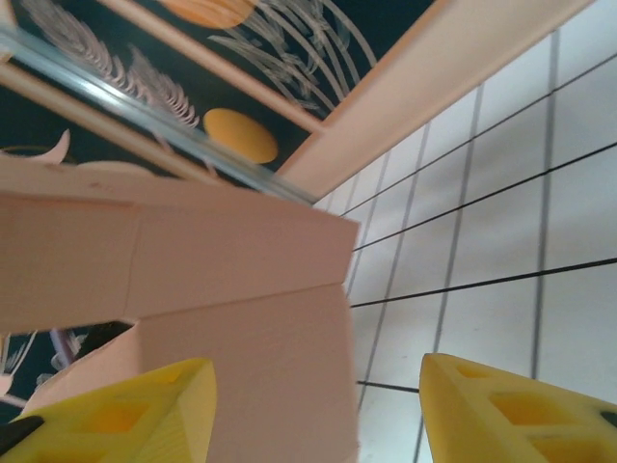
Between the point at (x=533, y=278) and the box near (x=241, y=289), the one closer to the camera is the box near (x=241, y=289).
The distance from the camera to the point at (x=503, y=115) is 43 cm.
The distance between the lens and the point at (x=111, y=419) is 7 cm.
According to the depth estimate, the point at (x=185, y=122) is 88 cm from the camera.
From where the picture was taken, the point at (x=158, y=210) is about 13 cm away.
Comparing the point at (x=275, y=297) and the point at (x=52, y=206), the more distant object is the point at (x=275, y=297).
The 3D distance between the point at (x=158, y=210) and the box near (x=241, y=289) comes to 6 cm.
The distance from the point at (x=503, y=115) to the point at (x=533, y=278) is 22 cm.
